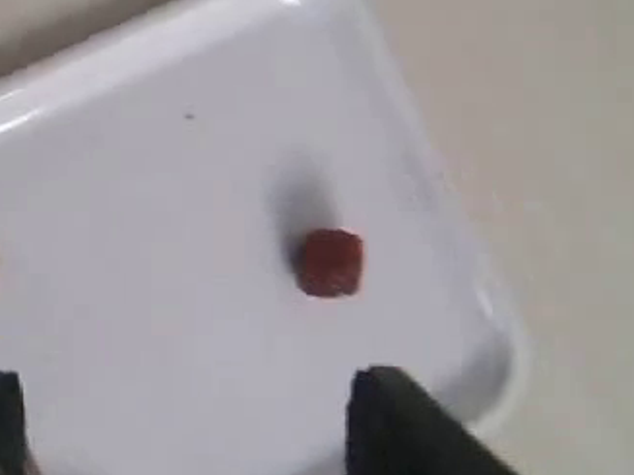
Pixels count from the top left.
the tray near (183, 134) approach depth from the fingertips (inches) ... 9.0
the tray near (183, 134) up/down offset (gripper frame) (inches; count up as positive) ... -1.4
